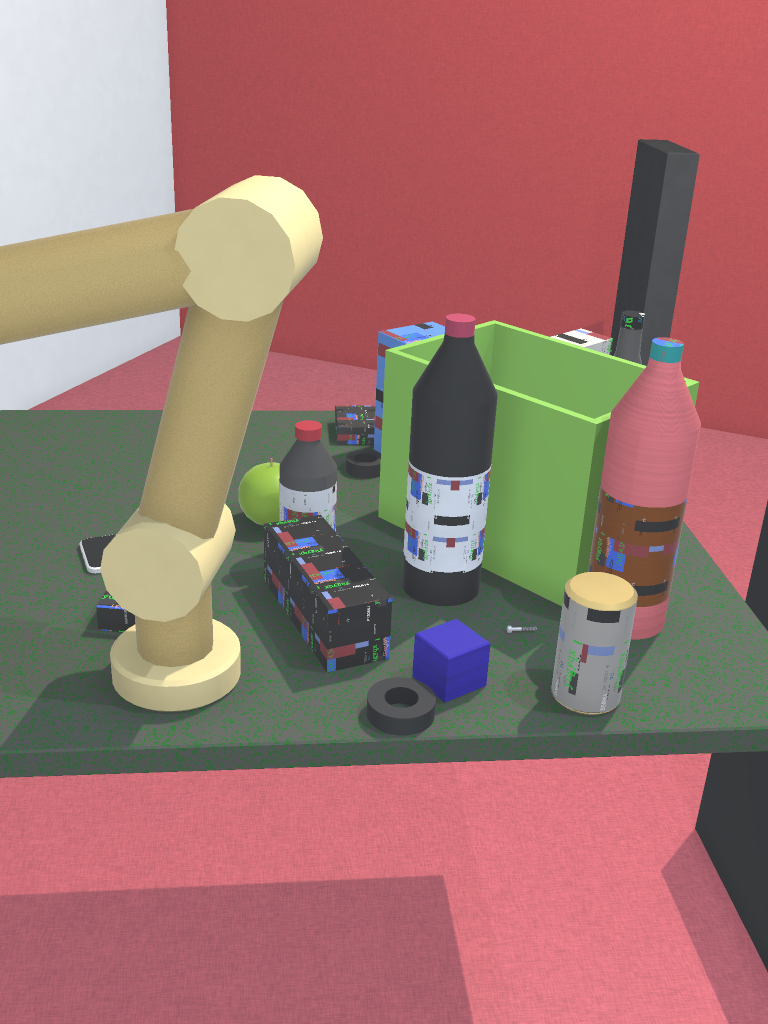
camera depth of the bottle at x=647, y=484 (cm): 106
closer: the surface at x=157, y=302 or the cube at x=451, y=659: surface at x=157, y=302
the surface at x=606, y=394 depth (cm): 130
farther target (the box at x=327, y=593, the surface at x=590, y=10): surface at x=590, y=10
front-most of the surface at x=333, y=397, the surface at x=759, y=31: surface at x=759, y=31
